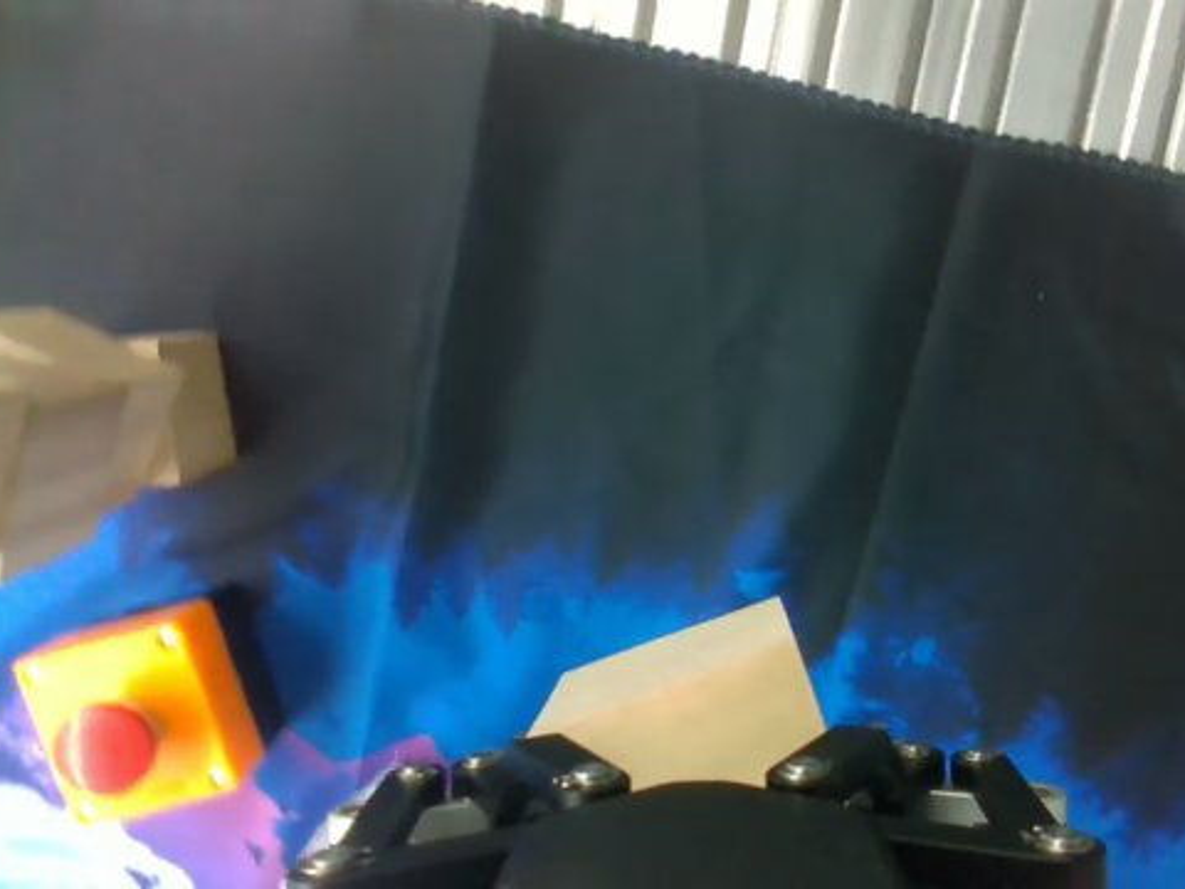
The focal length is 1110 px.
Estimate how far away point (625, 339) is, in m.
0.512
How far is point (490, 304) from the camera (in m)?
0.507
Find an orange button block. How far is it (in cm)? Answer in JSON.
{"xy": [132, 690], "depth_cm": 46.4}
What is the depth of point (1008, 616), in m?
0.538
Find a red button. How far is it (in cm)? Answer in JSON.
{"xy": [104, 744], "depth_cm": 44.6}
